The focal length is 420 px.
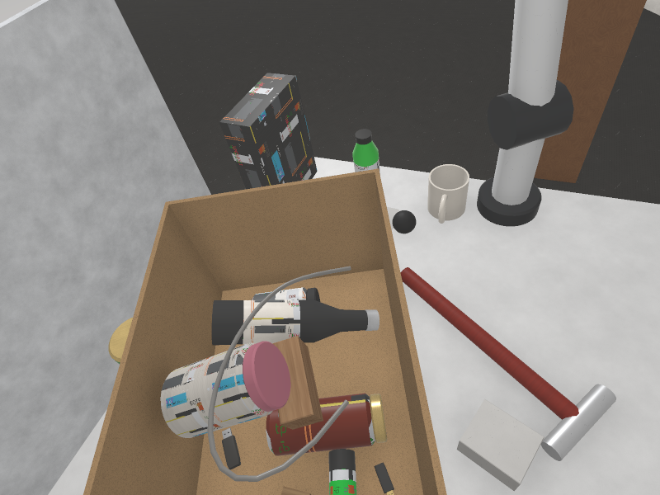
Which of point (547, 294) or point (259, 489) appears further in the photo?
point (547, 294)

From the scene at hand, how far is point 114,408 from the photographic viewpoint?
0.404 metres

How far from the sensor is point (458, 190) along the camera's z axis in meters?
0.725

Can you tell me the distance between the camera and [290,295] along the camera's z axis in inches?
25.17

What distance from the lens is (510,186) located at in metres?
0.704

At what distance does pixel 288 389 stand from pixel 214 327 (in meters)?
0.137

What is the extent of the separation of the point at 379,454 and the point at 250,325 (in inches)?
9.26

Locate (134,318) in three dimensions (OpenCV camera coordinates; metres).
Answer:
(-0.217, 0.078, 0.468)

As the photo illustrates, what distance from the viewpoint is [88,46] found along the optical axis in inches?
32.42

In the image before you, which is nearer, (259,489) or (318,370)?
(259,489)

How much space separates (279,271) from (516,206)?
1.392ft

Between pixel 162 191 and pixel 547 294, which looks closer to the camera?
pixel 547 294

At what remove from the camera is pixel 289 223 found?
628mm

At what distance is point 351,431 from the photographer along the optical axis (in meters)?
0.511

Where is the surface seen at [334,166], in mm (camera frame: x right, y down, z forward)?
(10, -179, 929)

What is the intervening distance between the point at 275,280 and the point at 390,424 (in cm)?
30.5

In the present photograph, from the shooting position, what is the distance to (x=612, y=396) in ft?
1.720
